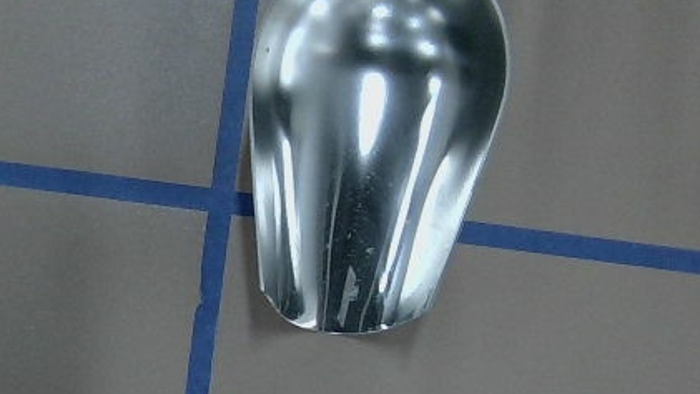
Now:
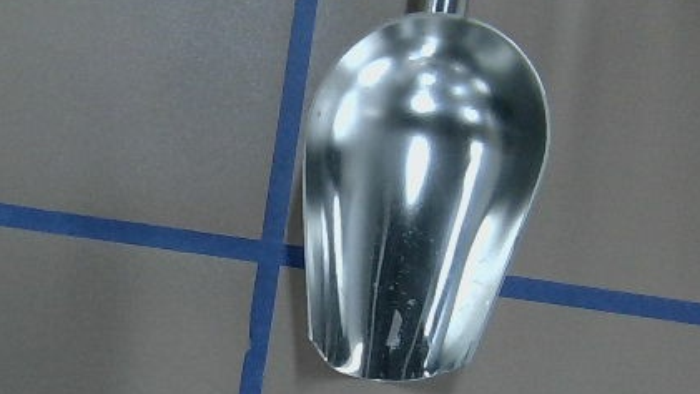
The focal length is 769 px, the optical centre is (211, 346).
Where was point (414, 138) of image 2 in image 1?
[369, 76]
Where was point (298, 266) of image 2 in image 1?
[248, 215]
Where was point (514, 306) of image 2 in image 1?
[474, 253]
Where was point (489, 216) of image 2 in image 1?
[448, 157]
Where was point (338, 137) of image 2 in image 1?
[287, 75]
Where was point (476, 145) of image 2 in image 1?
[434, 81]
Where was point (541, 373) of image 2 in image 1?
[504, 323]
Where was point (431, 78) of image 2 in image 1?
[385, 11]
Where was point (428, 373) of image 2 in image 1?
[385, 325]
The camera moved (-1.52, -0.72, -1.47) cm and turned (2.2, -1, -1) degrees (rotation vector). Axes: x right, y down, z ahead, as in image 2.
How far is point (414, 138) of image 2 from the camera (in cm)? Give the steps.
In image 1: (369, 76)
Lens distortion: small
Corrected for the turn = (369, 76) rotated by (-2.2, 1, 1) degrees = (385, 111)
Shift in x = 385 - 414 = -29 px
Pixels from centre = 385 - 211 = 174 px
Depth = (focal length * move right - pixels from centre * move ahead) / shift = (769 * (-1.52) - 174 * (-1.47)) / (-29) = (-1168.88 - (-255.78)) / (-29) = -913.1 / (-29) = 31.5 cm
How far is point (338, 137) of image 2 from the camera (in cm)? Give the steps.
In image 1: (287, 75)
Lens distortion: small
Corrected for the turn = (287, 75) rotated by (-2.2, 1, 1) degrees = (304, 109)
Shift in x = 304 - 338 = -34 px
Pixels from centre = 304 - 211 = 93 px
Depth = (focal length * move right - pixels from centre * move ahead) / shift = (769 * (-1.52) - 93 * (-1.47)) / (-34) = (-1168.88 - (-136.71)) / (-34) = -1032.17 / (-34) = 30.4 cm
